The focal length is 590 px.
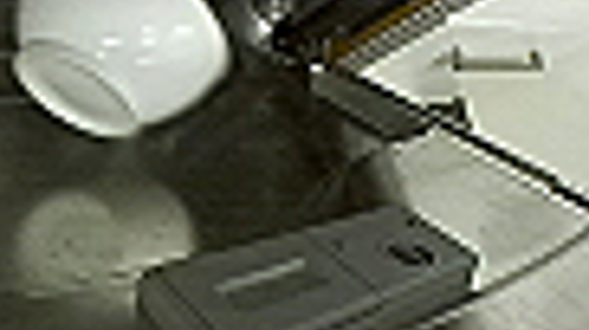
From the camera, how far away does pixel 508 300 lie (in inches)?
12.89

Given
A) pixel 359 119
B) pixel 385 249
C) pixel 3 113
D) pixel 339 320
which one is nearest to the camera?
pixel 339 320

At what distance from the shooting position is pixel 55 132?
52.9cm

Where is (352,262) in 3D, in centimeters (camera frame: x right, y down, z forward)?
(3.4, 5.7, 33.9)

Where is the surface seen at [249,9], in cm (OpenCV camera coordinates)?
(-6.2, -22.2, 86.5)

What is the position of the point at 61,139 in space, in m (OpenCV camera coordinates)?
(-0.195, -0.021, 0.524)

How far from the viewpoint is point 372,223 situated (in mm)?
383

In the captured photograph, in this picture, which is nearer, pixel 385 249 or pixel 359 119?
pixel 385 249

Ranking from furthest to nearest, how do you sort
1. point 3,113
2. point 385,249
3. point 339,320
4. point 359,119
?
point 359,119 > point 3,113 > point 385,249 > point 339,320

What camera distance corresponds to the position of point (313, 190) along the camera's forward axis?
0.56 m

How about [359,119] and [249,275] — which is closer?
[249,275]

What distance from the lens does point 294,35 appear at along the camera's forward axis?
0.85 m

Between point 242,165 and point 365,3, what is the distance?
31.7 cm

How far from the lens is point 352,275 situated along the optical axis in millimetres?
327

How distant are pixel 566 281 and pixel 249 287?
0.20 metres

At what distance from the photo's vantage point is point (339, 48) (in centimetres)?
80.6

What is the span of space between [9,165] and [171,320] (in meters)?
0.26

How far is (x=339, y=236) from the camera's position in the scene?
36.1 cm

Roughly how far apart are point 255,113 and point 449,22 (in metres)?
0.26

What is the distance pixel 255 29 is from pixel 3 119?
16.45 inches

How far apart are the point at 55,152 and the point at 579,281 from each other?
414mm

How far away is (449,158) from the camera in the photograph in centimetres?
59.0
